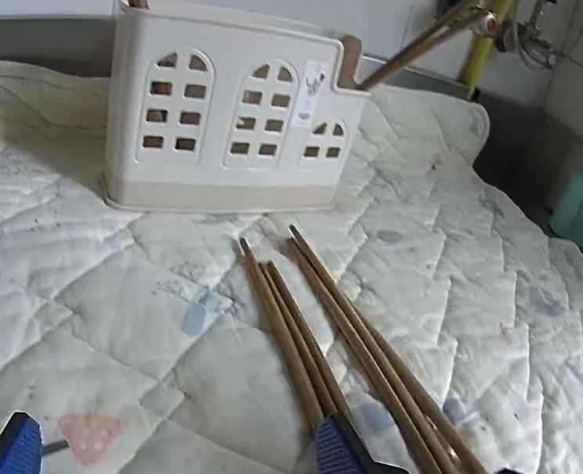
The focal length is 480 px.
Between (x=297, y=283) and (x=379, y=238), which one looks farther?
(x=379, y=238)

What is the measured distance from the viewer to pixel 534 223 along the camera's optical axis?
60.1cm

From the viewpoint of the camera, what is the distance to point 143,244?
29.7 centimetres

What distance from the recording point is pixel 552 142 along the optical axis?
0.685 metres

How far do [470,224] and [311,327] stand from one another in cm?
28.4

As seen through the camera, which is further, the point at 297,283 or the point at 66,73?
the point at 66,73

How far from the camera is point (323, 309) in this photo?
0.297 metres

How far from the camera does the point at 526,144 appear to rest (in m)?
0.706

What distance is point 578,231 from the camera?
0.575 m

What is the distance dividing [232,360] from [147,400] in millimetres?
52

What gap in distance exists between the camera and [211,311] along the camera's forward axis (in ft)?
0.866

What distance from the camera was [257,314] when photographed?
273mm

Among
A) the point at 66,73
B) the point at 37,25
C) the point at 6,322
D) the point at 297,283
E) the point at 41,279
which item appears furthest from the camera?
the point at 66,73

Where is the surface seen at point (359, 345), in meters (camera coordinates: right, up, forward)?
(0.041, -0.061, 0.274)

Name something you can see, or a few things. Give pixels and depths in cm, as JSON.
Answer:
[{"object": "holder", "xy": [230, 119], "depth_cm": 32.0}, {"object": "teal soap bottle", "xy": [581, 197], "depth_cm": 56.4}, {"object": "chopsticks", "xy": [285, 329], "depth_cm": 26.6}]

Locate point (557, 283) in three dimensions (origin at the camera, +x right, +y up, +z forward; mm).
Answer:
(275, -37, 436)

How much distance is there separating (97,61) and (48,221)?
7.10 inches

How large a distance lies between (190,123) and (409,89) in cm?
32.5
